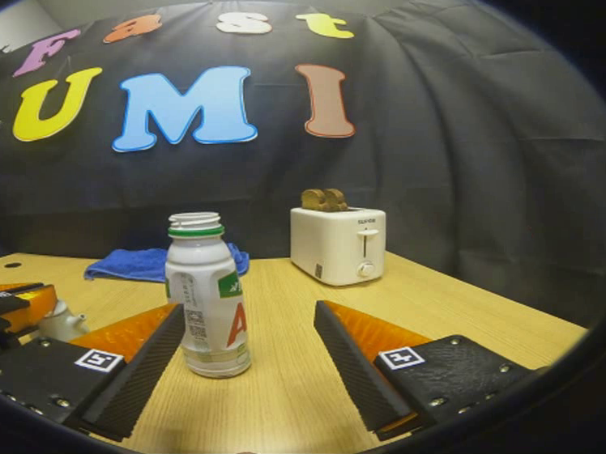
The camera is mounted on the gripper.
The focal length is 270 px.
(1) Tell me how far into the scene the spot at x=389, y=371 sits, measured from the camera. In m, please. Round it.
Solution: 0.07
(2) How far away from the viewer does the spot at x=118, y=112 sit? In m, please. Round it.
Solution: 0.61
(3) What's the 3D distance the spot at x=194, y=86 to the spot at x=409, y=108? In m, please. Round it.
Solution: 0.72
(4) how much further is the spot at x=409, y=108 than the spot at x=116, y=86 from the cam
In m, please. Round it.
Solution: 0.23
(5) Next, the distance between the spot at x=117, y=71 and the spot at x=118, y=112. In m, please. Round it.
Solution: 0.19
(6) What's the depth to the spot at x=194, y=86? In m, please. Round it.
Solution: 0.64
